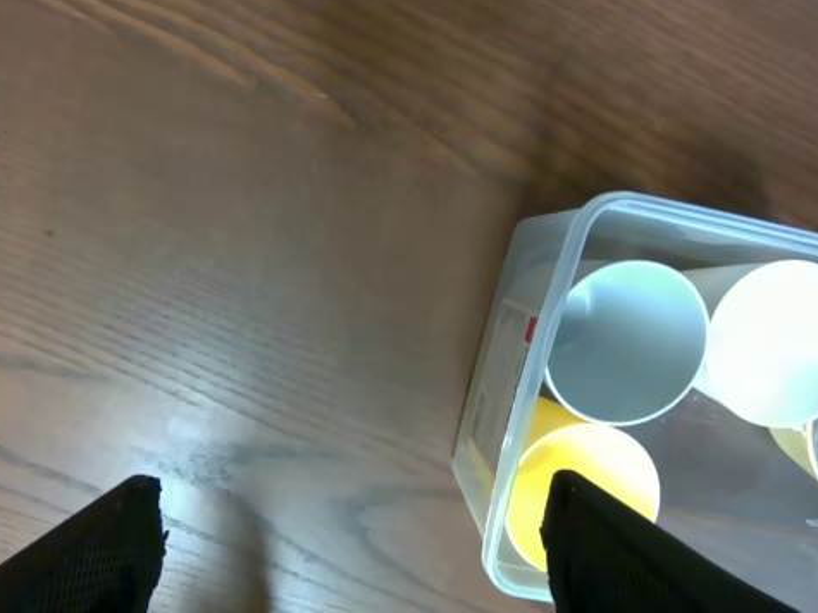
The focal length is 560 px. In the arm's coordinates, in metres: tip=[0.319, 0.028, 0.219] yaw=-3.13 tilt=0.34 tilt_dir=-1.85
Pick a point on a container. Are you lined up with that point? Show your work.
Container: pixel (748, 510)
Spot straight below the gripper: (300, 309)
Error right in the picture ≈ 0.299 m
Error up in the picture ≈ -0.136 m
Picture right, in the arm's axes = (cos(yaw), sin(yaw)) = (cos(-3.13), sin(-3.13)) = (-1.000, -0.012)
Picture up, in the arm's axes = (-sin(yaw), cos(yaw)) = (0.012, -1.000)
Move = error right * picture right + error up * picture up = 0.299 * (-1.000, -0.012) + (-0.136) * (0.012, -1.000) = (-0.301, 0.132) m
New position = tip + move = (0.319, 0.028) + (-0.301, 0.132) = (0.018, 0.160) m
Distance to move = sqrt((-0.301)^2 + 0.132^2) = 0.329 m
Lined up (within 0.02 m)? 0.329 >= 0.02, so no
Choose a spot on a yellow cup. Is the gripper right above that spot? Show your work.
Yellow cup: pixel (588, 448)
Spot straight below the gripper: (300, 309)
Error right in the picture ≈ 0.139 m
Error up in the picture ≈ -0.060 m
Picture right, in the arm's axes = (cos(yaw), sin(yaw)) = (cos(-3.13), sin(-3.13)) = (-1.000, -0.012)
Picture up, in the arm's axes = (-sin(yaw), cos(yaw)) = (0.012, -1.000)
Move = error right * picture right + error up * picture up = 0.139 * (-1.000, -0.012) + (-0.060) * (0.012, -1.000) = (-0.140, 0.058) m
New position = tip + move = (0.319, 0.028) + (-0.140, 0.058) = (0.179, 0.086) m
Distance to move = sqrt((-0.140)^2 + 0.058^2) = 0.152 m
Lined up (within 0.02 m)? 0.152 >= 0.02, so no
